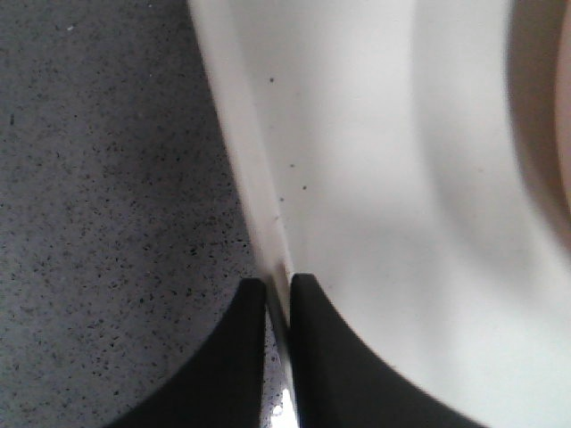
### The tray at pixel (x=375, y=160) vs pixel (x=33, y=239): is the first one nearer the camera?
Yep

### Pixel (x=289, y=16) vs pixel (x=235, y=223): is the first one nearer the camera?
Yep

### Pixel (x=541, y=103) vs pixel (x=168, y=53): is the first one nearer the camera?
Yep

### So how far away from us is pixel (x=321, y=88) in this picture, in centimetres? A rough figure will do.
14

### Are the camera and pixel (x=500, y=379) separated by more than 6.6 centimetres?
Yep

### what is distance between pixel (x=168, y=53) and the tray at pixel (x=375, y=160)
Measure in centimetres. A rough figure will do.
18

